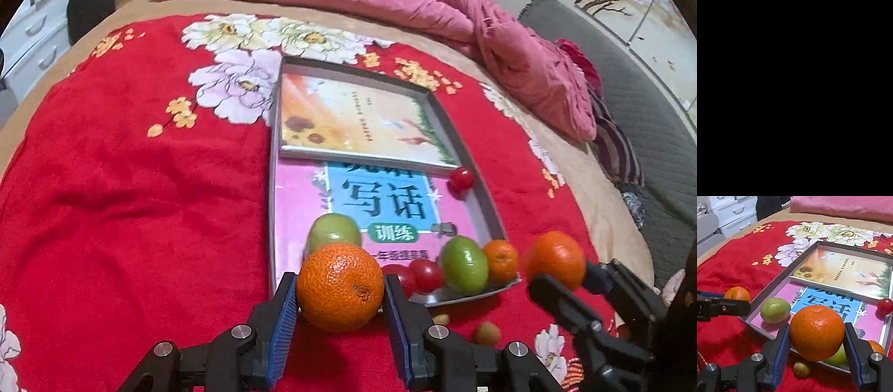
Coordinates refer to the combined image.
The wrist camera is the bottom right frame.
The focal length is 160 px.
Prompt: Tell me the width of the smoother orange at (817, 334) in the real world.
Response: 3.8 centimeters.

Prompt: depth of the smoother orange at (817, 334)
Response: 9.7 centimeters.

